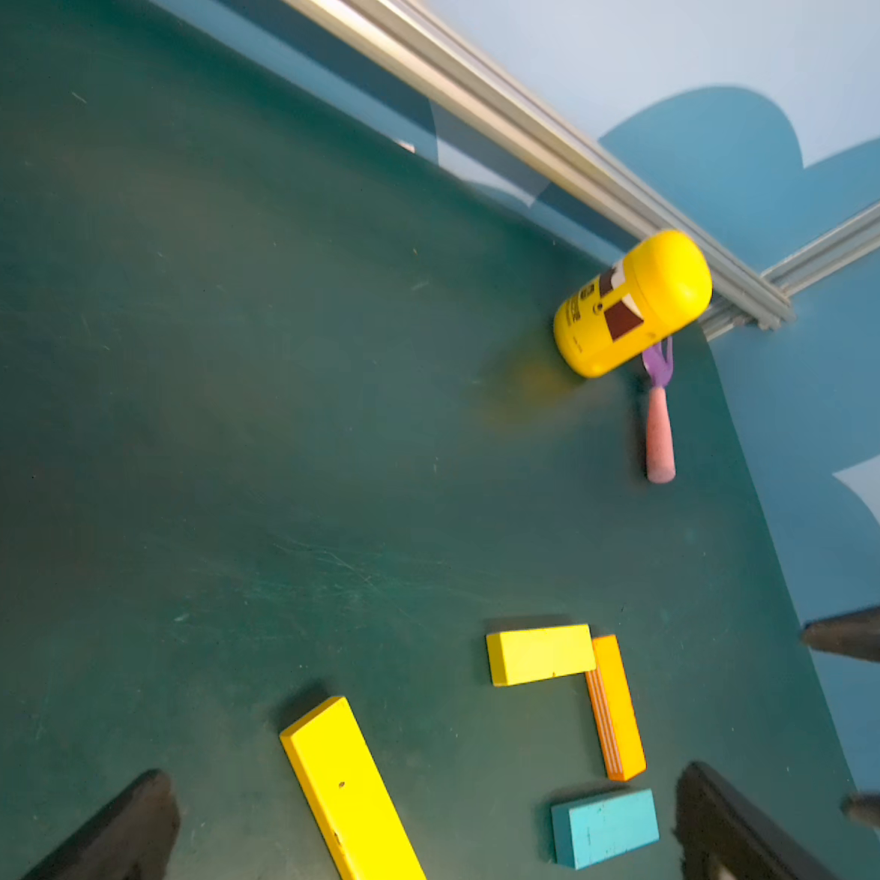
Looking at this frame, how far are the fingertips from the yellow block at (x=327, y=751)? Answer in centimeters. Leave out the unit. -> 14.3
Forward gap along the approach axis between gripper tips and the yellow bar at (x=607, y=682)? Answer in centimeters. Leave out the unit. -> 18.3
Compute the lateral displacement of the yellow bar at (x=607, y=682) from the center of the fingertips. Answer in centimeters. Leave out the unit. Use signs: + is right. -> 12.2
